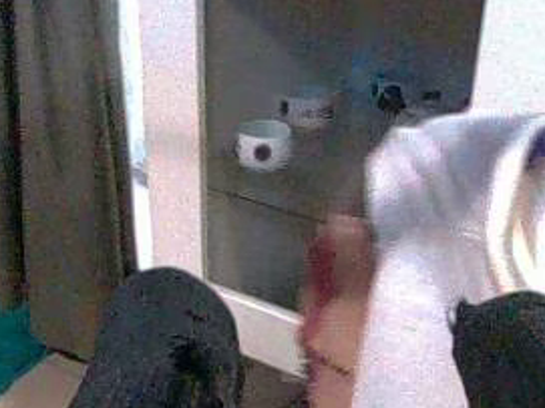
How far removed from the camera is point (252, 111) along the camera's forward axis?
77.5 cm

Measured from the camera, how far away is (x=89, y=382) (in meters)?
0.07

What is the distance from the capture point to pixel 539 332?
0.279 ft

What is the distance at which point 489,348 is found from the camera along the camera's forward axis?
92 millimetres

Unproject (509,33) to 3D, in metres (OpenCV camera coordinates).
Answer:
(0.151, -0.108, 0.524)

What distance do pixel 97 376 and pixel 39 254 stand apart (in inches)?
46.75

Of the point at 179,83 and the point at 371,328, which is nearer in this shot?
the point at 371,328

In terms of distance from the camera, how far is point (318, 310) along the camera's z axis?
37.5 centimetres

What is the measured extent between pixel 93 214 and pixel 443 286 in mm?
896

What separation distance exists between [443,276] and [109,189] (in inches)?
34.81

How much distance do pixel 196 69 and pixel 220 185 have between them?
0.12 meters

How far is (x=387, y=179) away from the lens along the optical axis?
11.99 inches

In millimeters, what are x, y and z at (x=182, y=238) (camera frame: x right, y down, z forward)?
(-84, 33, 761)

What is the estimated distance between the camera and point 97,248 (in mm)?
1151

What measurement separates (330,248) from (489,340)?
269 millimetres

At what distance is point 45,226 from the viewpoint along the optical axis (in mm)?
1186

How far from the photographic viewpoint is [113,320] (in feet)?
0.28

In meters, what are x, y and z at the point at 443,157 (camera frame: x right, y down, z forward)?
(0.060, -0.016, 0.287)

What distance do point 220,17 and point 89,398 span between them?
0.65 metres
